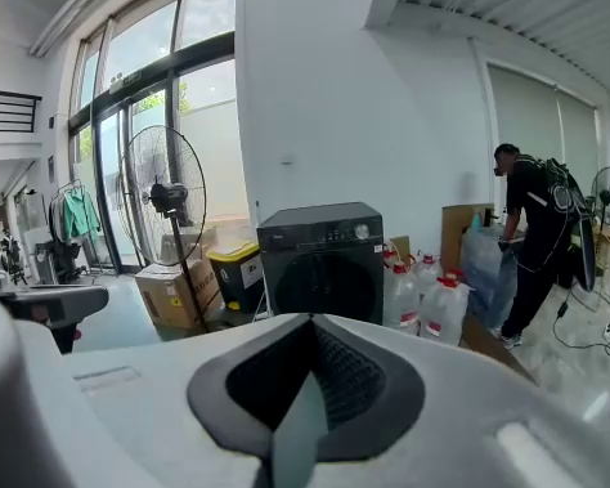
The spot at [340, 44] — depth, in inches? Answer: 43.6 in
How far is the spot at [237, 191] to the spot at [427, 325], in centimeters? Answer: 198.8 cm
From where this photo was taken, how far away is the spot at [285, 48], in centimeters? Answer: 115.8 cm
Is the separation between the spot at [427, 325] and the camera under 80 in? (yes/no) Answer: yes
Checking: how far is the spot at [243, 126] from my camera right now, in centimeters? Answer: 141.7 cm
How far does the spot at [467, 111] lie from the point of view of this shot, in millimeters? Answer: 1178 mm
